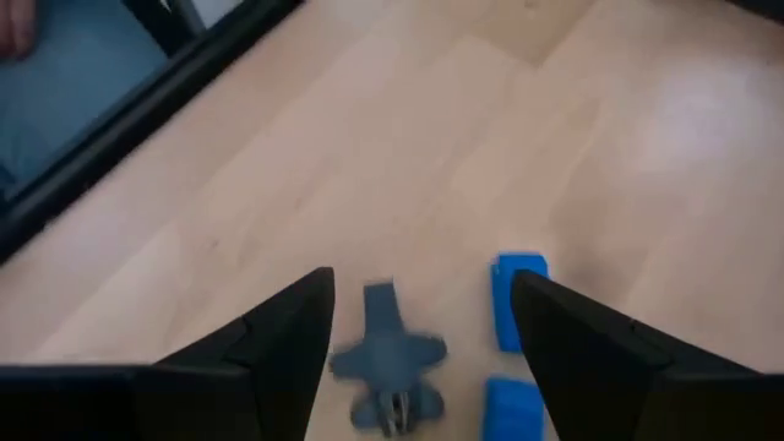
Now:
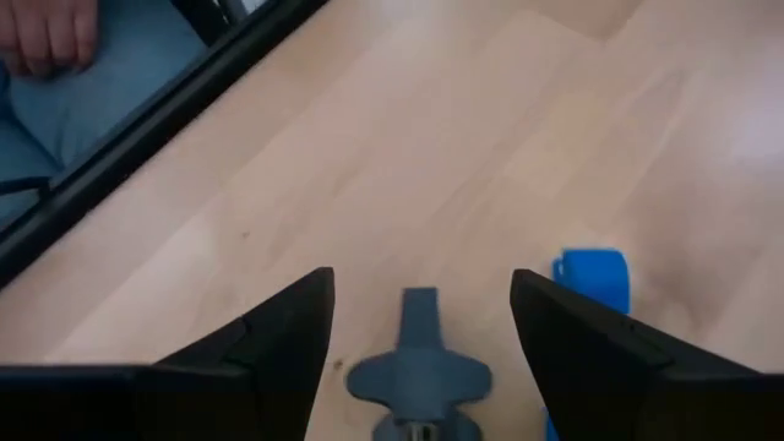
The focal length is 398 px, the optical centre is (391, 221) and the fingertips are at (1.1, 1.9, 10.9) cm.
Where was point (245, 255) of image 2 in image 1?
[215, 262]
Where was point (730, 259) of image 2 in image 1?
[630, 257]
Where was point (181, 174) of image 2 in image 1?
[146, 186]
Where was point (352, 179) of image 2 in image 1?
[315, 189]
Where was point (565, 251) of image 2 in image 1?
[499, 255]
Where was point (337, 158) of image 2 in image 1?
[301, 170]
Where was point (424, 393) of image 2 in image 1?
[394, 371]
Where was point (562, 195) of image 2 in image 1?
[498, 204]
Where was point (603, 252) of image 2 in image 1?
[529, 256]
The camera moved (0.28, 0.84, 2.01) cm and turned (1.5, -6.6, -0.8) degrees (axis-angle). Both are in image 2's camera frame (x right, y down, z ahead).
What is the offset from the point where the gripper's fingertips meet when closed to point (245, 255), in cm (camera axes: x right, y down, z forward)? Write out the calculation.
Match in image 1: (215, 262)
Lens distortion: small
Corrected for the turn = (215, 262) rotated by (-1.5, 6.6, 0.8) degrees = (266, 269)
Parallax in x = 266 - 245 = 21 px
Pixels from centre = 266 - 391 = -125 px
Depth = (focal length * move right - pixels from centre * move ahead) / parallax = (398 * 0.28 - (-125) * 2.01) / 21 = (111.44 - (-251.25)) / 21 = 362.69 / 21 = 17.3 cm
Right of the camera = (x - centre x) * depth / focal length = (245 - 391) * 17.3 / 398 = -6.3 cm
Down from the camera = (y - centre y) * depth / focal length = (255 - 221) * 17.3 / 398 = 1.5 cm
Offset = (right, down, depth) - fingertips = (-6.3, 1.5, 17.3) - (1.1, 1.9, 10.9) = (-7.4, -0.4, 6.4) cm
Between the fingers? no
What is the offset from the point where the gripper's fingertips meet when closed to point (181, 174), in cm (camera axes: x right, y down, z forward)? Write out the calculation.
Match in image 1: (146, 186)
Lens distortion: small
Corrected for the turn = (146, 186) rotated by (-1.5, 6.6, 0.8) degrees = (206, 195)
Parallax in x = 206 - 181 = 25 px
Pixels from centre = 206 - 391 = -185 px
Depth = (focal length * move right - pixels from centre * move ahead) / parallax = (398 * 0.28 - (-185) * 2.01) / 25 = (111.44 - (-371.85)) / 25 = 483.29 / 25 = 19.3 cm
Right of the camera = (x - centre x) * depth / focal length = (181 - 391) * 19.3 / 398 = -10.2 cm
Down from the camera = (y - centre y) * depth / focal length = (174 - 221) * 19.3 / 398 = -2.3 cm
Offset = (right, down, depth) - fingertips = (-10.2, -2.3, 19.3) - (1.1, 1.9, 10.9) = (-11.3, -4.2, 8.4) cm
Between the fingers? no
